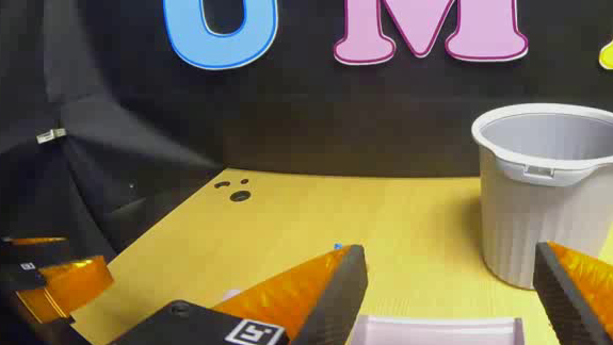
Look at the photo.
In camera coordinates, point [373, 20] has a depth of 0.557 m.
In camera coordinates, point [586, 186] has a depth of 0.264 m.
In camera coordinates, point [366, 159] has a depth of 0.755 m.
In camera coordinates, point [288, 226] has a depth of 0.682 m.
